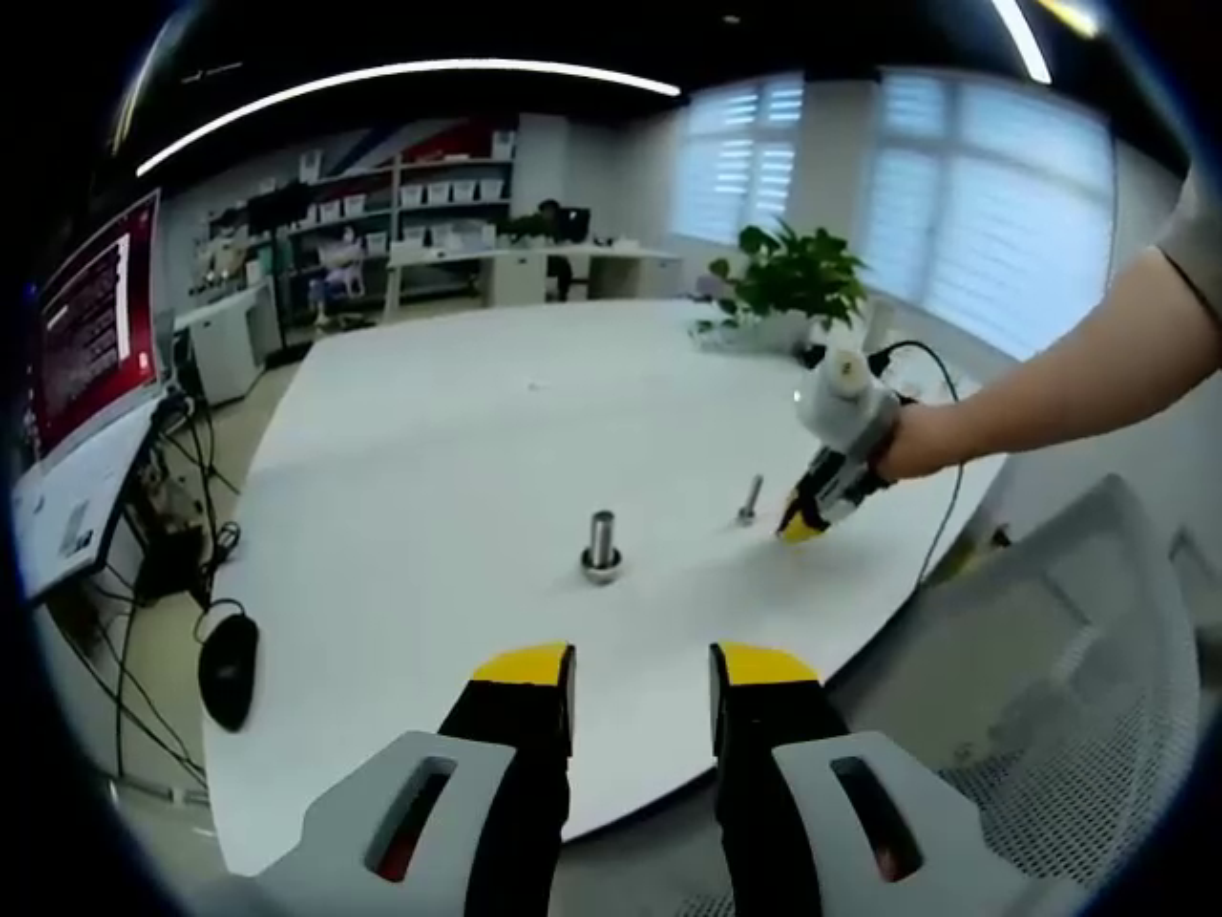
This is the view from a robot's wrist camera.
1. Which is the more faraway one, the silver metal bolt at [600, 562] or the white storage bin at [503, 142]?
The white storage bin
